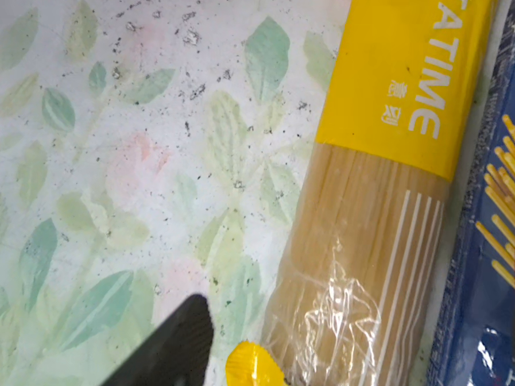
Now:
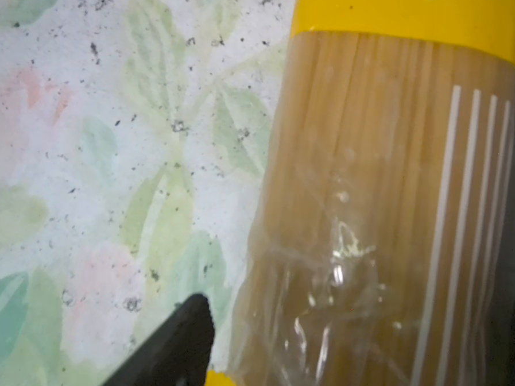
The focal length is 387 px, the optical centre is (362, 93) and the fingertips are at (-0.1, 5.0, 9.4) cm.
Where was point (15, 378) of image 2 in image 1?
[120, 339]
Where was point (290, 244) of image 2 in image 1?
[305, 271]
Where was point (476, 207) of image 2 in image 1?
[412, 262]
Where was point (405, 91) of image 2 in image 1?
[379, 189]
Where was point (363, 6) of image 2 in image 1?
[360, 134]
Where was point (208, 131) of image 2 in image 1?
[257, 190]
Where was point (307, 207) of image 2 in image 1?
[317, 250]
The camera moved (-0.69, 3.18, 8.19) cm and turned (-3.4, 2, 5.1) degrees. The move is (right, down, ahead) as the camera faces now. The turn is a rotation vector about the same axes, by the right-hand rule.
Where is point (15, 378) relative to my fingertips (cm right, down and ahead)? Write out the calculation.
Match in image 1: (120, 339)
Lens distortion: small
With the camera's turn undone = (120, 339) rotated by (3.4, -2, -5.1) degrees = (132, 333)
Parallax in x = 132 - 15 = 117 px
Pixels from centre = 132 - 362 = -230 px
Depth = (focal length × move right - pixels from centre × move ahead) / parallax = (387 × (-0.69) - (-230) × 8.19) / 117 = (-267.03 - (-1883.7)) / 117 = 1616.67 / 117 = 13.8 cm
Right of the camera ≈ -12.4 cm
Down from the camera ≈ 9.5 cm
From the fingertips = (right, down, depth) - fingertips = (-12.4, 9.5, 13.8) - (-0.1, 5.0, 9.4) = (-12.3, 4.5, 4.4) cm
Would the fingertips close on that exact spot? no
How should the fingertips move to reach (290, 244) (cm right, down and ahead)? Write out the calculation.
Match in image 1: (305, 271)
Lens distortion: small, but non-square pixels can throw off triangulation
Depth by eye ≈ 10.4 cm
Right of the camera ≈ -1.9 cm
Down from the camera ≈ 3.8 cm
From the fingertips = (right, down, depth) - fingertips = (-1.9, 3.8, 10.4) - (-0.1, 5.0, 9.4) = (-1.8, -1.2, 1.0) cm
Would the fingertips close on that exact spot? maybe
